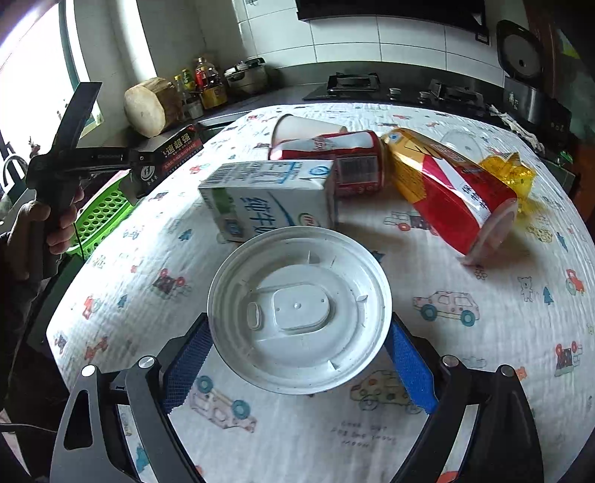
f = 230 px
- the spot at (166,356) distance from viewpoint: 3 in
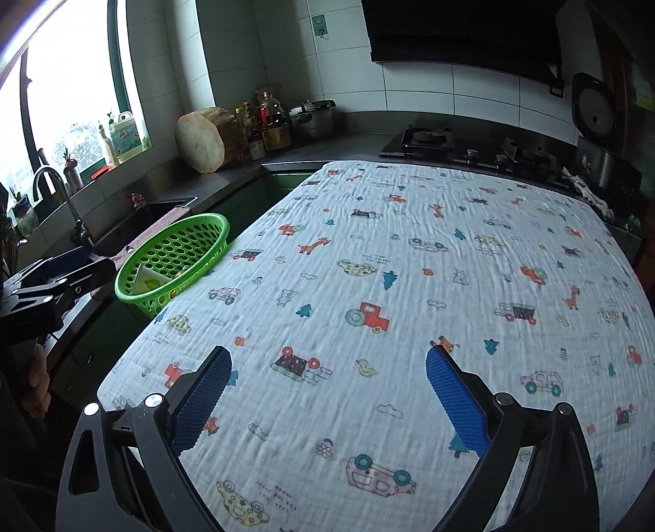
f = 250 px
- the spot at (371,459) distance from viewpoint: 6 in
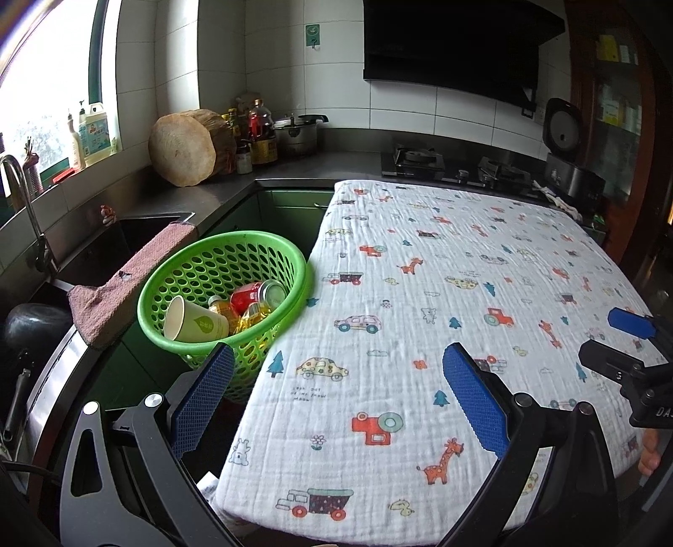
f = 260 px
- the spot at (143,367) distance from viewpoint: 15 in
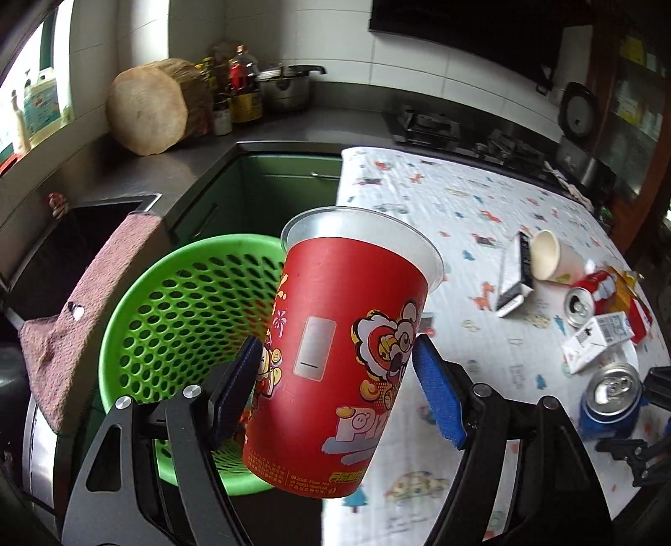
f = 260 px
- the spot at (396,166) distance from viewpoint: 19 in
